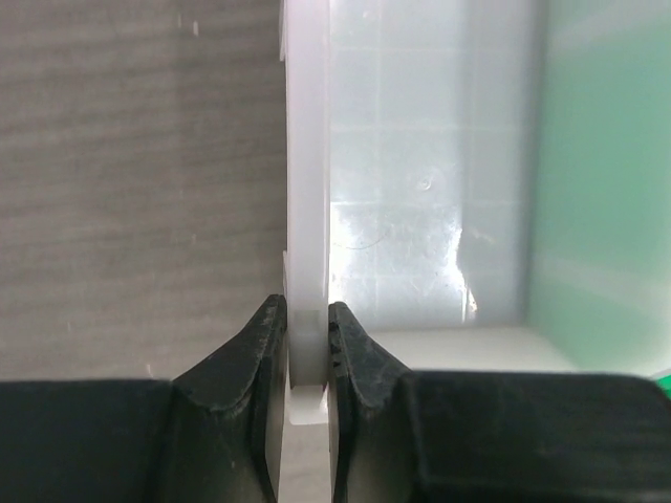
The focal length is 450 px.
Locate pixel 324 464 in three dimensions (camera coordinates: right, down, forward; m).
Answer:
(-0.005, 0.099, 0.209)

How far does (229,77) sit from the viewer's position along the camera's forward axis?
17.7cm

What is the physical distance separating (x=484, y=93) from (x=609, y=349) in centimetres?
10.7

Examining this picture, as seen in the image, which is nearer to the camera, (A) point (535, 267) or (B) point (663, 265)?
(B) point (663, 265)

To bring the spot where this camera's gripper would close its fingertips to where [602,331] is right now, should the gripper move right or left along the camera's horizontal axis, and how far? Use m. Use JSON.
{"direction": "right", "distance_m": 0.103}

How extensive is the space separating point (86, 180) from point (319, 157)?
0.115 metres

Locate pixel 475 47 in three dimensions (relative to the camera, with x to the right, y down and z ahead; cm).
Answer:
(5.5, -8.1, 18.3)

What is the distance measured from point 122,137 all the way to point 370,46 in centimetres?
10.4

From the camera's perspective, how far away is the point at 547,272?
19.0 centimetres

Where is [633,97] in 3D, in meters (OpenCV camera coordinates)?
(0.093, -0.048, 0.146)

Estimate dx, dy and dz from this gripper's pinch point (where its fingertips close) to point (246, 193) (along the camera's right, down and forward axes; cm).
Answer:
(-2.6, -4.3, 3.6)

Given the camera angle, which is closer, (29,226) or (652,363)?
(652,363)

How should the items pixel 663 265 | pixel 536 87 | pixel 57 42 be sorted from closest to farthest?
1. pixel 663 265
2. pixel 57 42
3. pixel 536 87

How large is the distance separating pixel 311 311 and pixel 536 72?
144 mm

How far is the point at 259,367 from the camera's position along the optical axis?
88 mm

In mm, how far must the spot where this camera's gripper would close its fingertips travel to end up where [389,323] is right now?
61

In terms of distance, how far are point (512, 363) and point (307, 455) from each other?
0.327 feet

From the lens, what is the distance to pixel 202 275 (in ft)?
0.615

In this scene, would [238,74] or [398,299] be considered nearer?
[238,74]

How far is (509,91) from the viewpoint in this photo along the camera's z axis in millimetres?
188

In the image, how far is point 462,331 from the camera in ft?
0.658

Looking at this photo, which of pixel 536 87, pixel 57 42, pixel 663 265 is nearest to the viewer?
pixel 663 265

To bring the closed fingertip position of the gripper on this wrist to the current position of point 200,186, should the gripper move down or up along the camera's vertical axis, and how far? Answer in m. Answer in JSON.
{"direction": "up", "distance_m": 0.045}

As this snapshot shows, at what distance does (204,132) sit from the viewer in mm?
178

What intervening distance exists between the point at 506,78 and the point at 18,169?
19.8cm

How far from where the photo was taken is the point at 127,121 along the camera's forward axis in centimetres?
17.4

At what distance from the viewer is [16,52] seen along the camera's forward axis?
0.164 meters
